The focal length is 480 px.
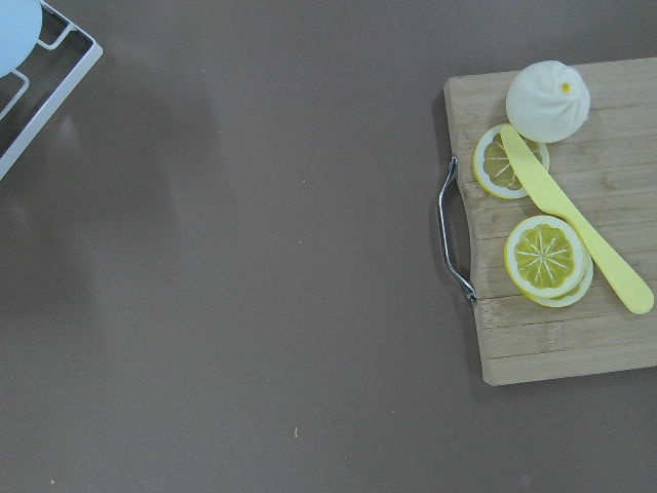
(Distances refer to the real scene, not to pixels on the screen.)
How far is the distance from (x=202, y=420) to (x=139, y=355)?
7.0 cm

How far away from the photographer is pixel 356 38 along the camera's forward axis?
393mm

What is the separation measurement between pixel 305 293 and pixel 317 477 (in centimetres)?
13.8

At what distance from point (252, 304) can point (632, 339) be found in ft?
0.950

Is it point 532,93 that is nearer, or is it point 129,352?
point 532,93

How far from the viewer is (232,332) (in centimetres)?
37.0

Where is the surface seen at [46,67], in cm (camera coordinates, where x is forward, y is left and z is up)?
(38.4, 22.8, 14.7)

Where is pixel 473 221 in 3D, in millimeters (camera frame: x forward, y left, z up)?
(367, -111, 22)

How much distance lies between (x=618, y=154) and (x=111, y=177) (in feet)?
1.313

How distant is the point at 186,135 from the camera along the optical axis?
15.12 inches

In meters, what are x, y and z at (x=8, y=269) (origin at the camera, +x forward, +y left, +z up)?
(0.373, 0.251, -0.016)

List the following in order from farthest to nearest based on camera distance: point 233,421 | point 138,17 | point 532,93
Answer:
point 138,17 > point 233,421 > point 532,93

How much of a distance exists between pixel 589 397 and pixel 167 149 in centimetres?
38.3

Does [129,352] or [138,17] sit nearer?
[129,352]

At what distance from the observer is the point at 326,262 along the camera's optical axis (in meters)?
0.375

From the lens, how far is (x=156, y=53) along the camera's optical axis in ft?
1.281

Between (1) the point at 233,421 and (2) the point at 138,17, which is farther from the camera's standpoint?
(2) the point at 138,17

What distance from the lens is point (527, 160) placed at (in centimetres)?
36.2

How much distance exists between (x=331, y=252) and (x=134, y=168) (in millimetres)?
170

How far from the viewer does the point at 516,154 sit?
0.363 m

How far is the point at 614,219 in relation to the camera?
14.49 inches

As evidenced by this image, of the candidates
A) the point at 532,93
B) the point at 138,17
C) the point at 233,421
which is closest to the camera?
the point at 532,93

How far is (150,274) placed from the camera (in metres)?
0.373
